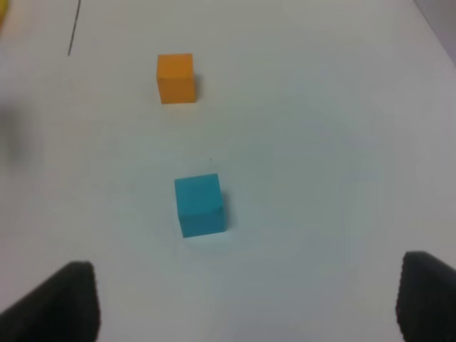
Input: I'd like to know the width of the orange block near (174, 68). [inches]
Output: 1.6 in
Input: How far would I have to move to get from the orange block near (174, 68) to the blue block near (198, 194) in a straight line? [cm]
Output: 18.1 cm
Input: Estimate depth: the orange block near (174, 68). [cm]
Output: 48.2 cm
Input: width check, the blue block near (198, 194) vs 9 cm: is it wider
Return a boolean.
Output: false
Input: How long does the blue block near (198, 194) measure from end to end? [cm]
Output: 5.4 cm
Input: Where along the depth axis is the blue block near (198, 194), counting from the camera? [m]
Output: 0.366 m
